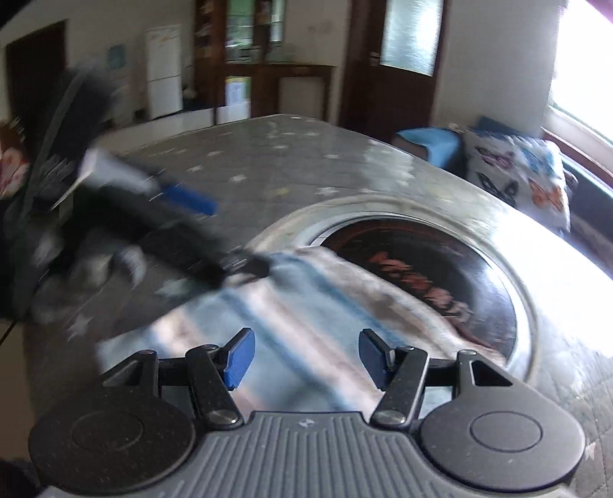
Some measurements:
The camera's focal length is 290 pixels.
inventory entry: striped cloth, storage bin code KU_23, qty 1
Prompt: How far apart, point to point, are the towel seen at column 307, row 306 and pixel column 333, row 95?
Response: 2545 mm

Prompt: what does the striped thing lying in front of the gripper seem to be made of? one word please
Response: fabric

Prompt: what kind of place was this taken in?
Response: a room inside a home

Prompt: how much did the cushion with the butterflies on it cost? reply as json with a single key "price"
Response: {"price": "can't tell from the photo"}

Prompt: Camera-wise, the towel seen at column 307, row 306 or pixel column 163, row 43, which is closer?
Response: the towel seen at column 307, row 306

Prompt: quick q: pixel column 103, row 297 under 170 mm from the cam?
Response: nope

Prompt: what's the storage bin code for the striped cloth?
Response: the storage bin code for the striped cloth is KU_23.

